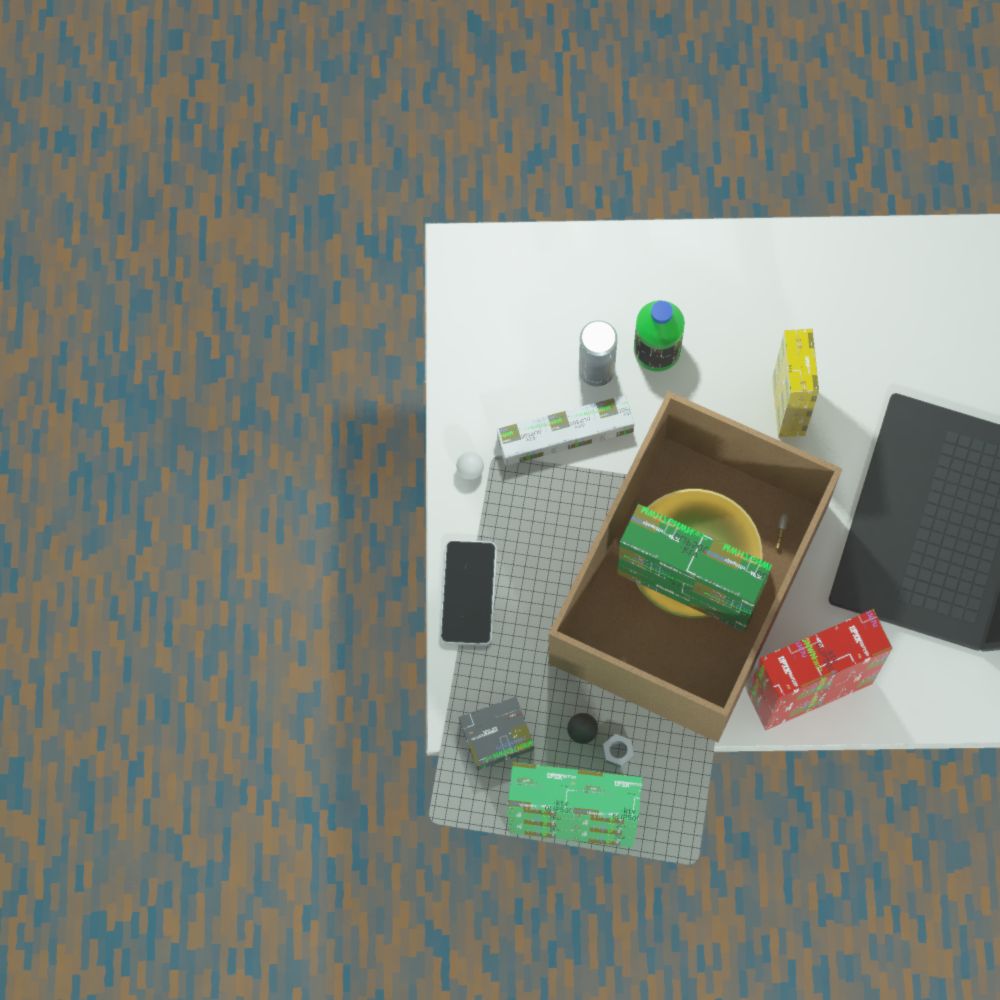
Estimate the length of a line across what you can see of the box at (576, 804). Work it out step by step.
Physical size ≈ 16.9 cm
Edges: (508, 797), (638, 812)
Size in the image = √((638 - 508)² + (812 - 797)²) = 131 px
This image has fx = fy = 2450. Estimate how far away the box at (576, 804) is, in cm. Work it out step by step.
Depth = focal length · physical size / size in the image = 2450 · 16.9 / 131 = 316.1 cm
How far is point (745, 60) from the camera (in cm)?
447.5
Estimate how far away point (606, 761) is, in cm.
337.3
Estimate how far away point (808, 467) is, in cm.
335.8
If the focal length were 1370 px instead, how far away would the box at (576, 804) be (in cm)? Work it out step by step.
Depth = focal length · physical size / size in the image = 1370 · 16.9 / 131 = 176.7 cm
